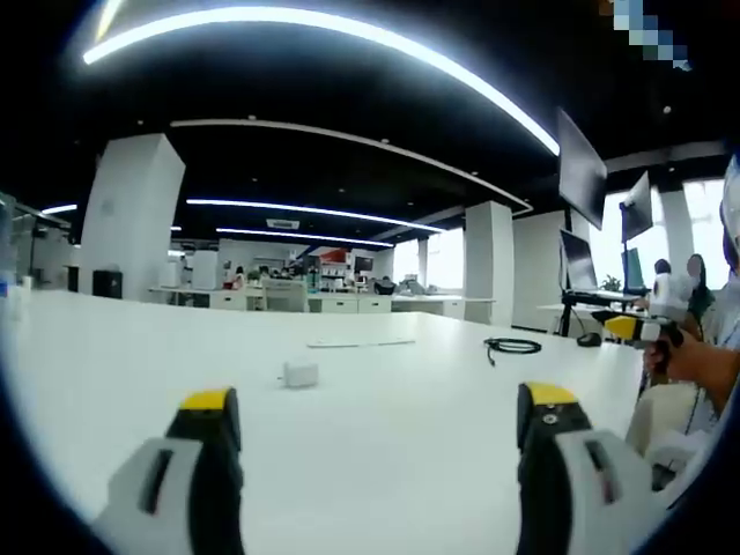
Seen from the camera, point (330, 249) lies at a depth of 245.1 inches.
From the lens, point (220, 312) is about 35.8 inches away.
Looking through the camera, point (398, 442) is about 8.0 inches away.
